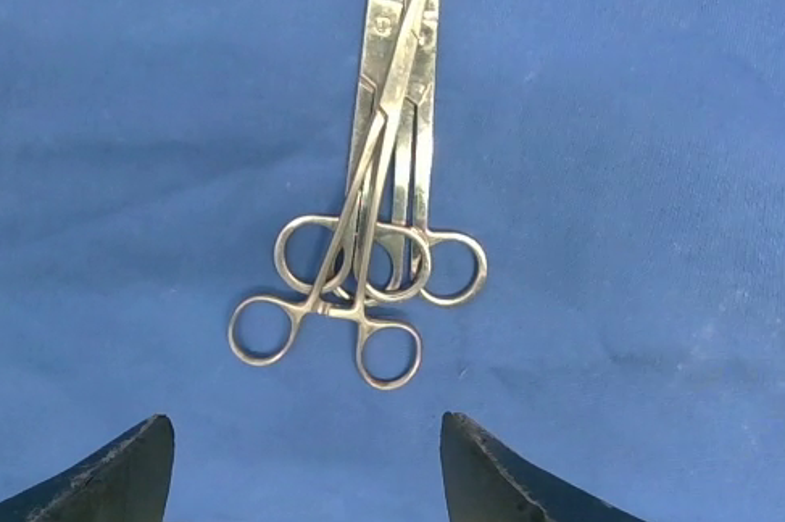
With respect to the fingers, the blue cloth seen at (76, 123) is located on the left.
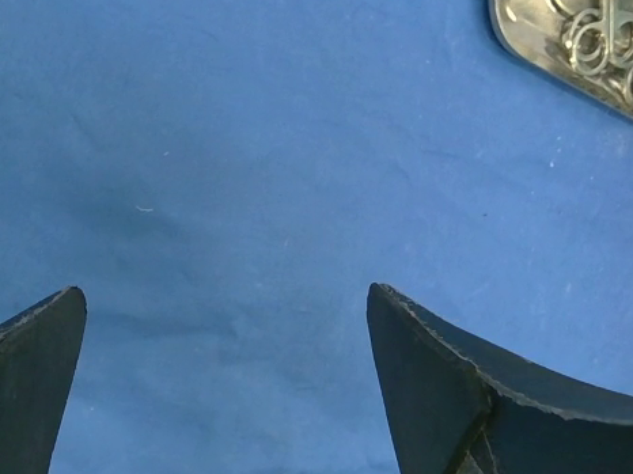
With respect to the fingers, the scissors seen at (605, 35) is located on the right.
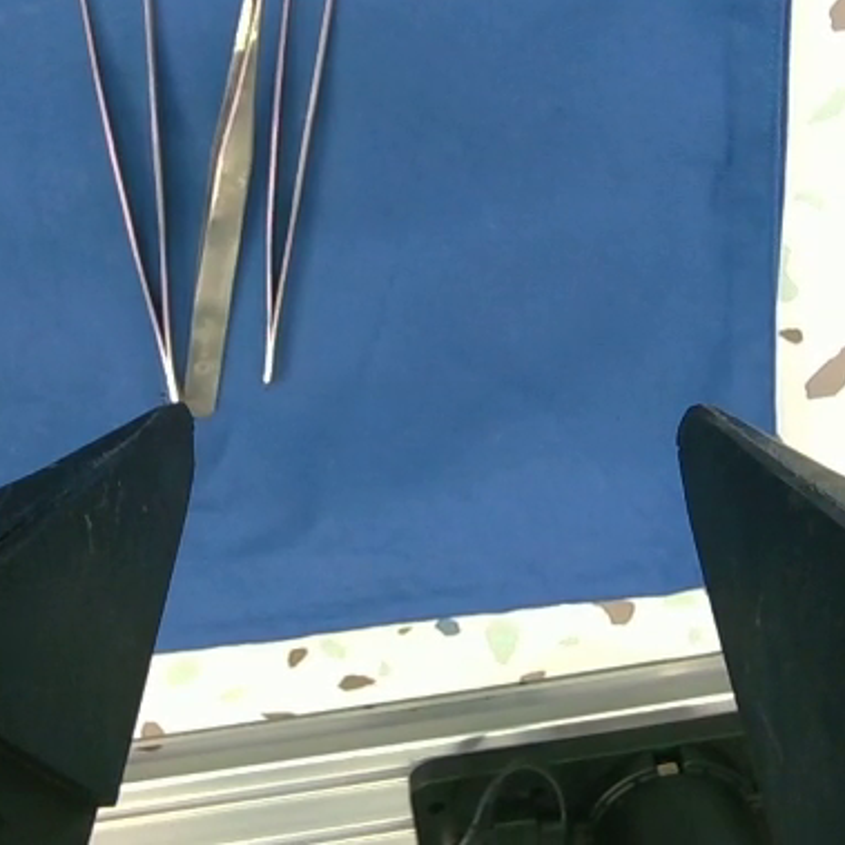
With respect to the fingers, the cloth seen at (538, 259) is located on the right.
